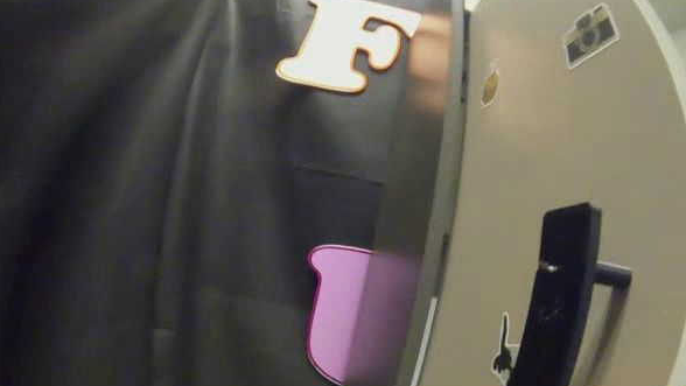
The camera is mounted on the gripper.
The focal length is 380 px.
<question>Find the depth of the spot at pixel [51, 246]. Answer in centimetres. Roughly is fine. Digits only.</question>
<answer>36</answer>
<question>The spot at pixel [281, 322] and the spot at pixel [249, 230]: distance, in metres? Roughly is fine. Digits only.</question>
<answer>0.20</answer>
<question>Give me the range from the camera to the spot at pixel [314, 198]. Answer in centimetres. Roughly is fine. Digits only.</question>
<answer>66</answer>
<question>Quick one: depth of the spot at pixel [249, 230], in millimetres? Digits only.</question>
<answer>642</answer>
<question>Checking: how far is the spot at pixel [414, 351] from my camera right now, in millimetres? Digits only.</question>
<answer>290</answer>
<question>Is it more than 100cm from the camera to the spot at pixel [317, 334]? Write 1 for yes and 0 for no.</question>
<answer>0</answer>
